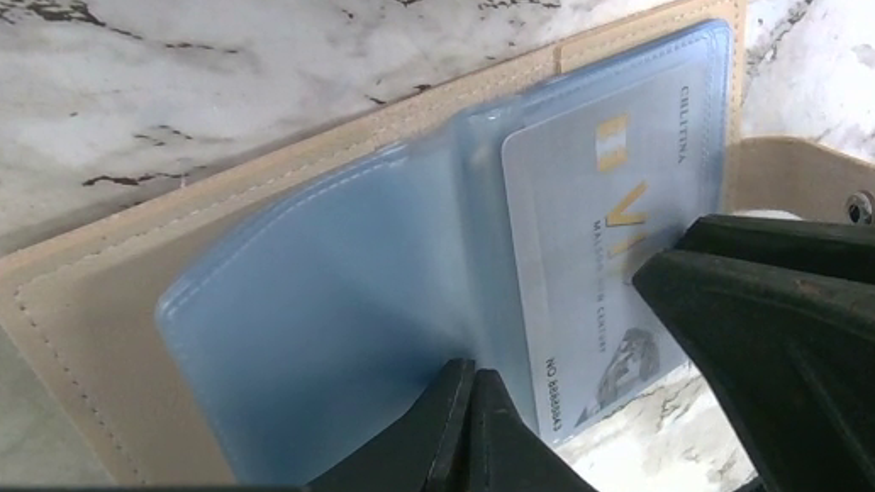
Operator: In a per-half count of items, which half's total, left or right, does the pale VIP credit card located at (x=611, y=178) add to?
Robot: right
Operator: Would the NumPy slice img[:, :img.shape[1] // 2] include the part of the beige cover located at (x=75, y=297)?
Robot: yes
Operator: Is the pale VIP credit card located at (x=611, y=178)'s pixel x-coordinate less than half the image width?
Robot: no
